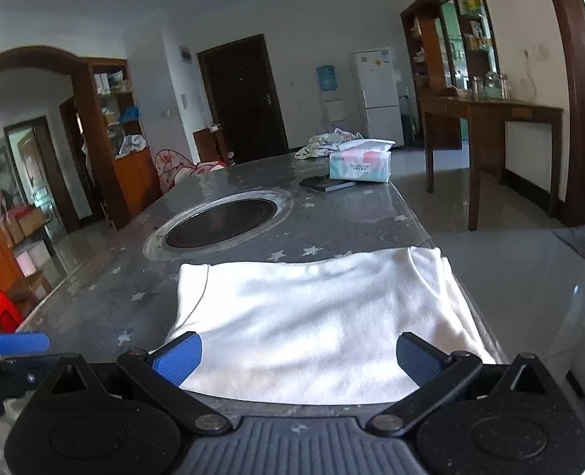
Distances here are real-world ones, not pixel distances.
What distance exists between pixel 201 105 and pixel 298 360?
460.6 centimetres

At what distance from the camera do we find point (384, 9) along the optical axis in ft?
11.04

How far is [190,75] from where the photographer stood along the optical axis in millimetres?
3761

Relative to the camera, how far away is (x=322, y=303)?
256 millimetres

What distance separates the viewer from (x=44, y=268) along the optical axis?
280.7cm

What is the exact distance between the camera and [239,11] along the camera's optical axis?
356.7 centimetres

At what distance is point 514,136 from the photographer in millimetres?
1841

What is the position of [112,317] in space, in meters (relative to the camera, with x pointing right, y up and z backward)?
(-0.244, -0.103, -0.344)

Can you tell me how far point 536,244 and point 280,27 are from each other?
4229mm

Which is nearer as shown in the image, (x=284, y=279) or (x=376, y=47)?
(x=284, y=279)

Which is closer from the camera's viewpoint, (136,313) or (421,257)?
(421,257)

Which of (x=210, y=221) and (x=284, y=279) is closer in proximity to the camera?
(x=284, y=279)

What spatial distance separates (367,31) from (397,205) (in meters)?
4.38

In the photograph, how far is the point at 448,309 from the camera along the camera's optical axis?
0.671ft

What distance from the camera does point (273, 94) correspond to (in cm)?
418.2

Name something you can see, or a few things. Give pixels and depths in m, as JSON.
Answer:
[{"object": "wooden side table", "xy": [489, 114], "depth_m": 1.298}]

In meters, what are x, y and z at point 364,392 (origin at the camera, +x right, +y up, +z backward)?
(0.048, -0.103, -0.179)

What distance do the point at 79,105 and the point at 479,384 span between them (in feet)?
12.73
